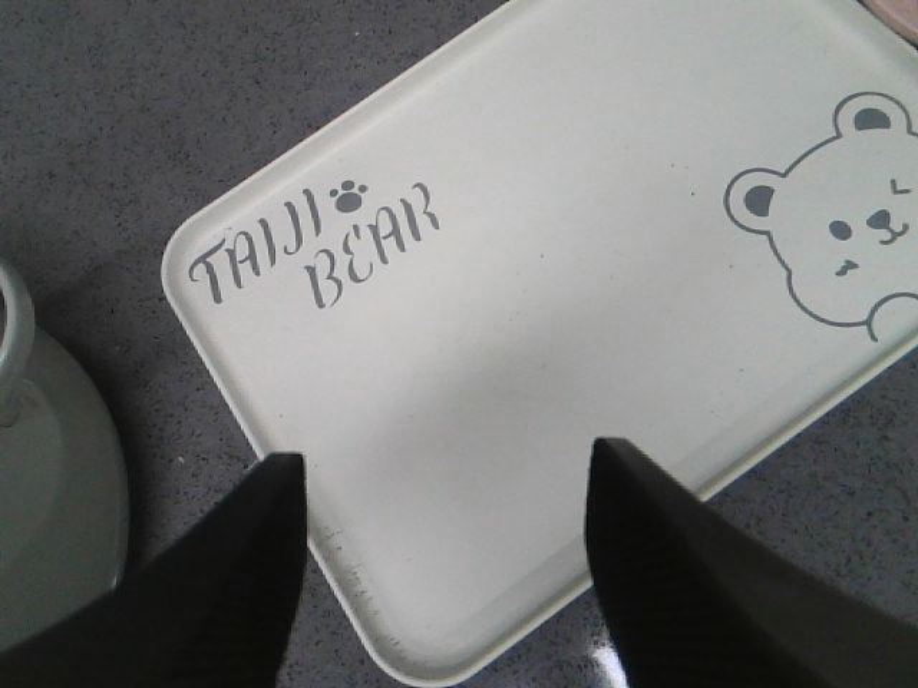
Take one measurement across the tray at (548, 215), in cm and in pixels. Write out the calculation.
True size ≈ 27.0 cm
Edges: (436, 50), (731, 482)
Size in the image = √((731 − 436)² + (482 − 50)²) = 523 px
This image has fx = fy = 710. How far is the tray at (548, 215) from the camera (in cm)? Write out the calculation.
Distance from the camera = focal length × true size ÷ size in the image = 710 × 27.0 ÷ 523 = 36.7 cm
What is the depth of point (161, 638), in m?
0.066
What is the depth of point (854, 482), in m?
0.311
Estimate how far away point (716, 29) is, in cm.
38.1
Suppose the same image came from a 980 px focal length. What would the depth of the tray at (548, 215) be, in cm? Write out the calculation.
Distance from the camera = focal length × true size ÷ size in the image = 980 × 27.0 ÷ 523 = 50.6 cm
